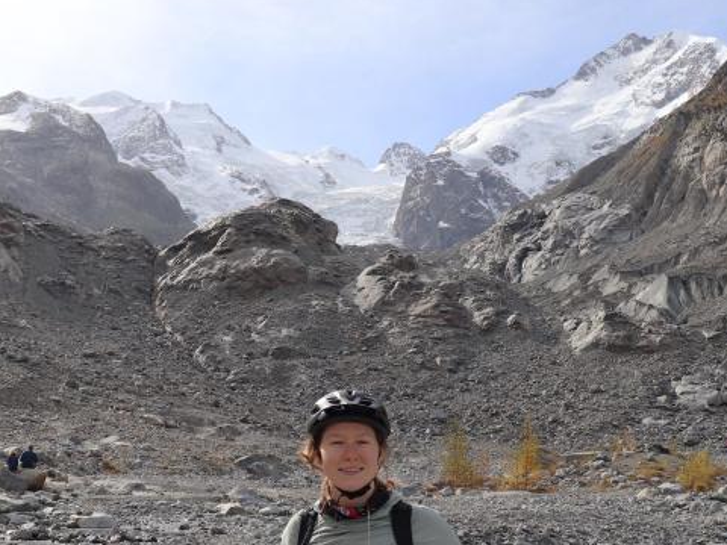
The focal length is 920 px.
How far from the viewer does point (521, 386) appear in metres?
49.8

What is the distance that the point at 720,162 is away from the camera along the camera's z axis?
7534cm

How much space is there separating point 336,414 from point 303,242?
68.2 meters

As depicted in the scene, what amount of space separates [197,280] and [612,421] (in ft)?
109

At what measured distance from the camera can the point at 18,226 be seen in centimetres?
6802

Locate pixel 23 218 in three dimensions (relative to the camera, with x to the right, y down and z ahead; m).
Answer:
(-26.94, -4.24, 71.42)

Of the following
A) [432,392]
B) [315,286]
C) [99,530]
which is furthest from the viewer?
[315,286]

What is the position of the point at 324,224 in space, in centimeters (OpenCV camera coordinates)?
(-331, -399, 7729)

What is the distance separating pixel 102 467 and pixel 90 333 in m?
28.0

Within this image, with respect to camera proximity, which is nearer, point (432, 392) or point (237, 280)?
point (432, 392)

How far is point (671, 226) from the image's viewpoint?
7450 cm

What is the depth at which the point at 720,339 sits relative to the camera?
169ft

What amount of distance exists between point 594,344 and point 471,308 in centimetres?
942

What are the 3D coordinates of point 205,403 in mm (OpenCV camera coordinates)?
(-8293, 6854, 47547)

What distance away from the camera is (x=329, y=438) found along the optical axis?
401 centimetres

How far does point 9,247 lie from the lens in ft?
213

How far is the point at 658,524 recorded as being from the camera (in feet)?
68.5

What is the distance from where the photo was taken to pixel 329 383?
53157mm

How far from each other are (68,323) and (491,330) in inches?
1072

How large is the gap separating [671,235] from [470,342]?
24385mm

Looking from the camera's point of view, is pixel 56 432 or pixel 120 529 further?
pixel 56 432

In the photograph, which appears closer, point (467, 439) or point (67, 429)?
point (67, 429)

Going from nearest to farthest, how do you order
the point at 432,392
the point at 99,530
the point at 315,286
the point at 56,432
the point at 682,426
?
the point at 99,530
the point at 56,432
the point at 682,426
the point at 432,392
the point at 315,286
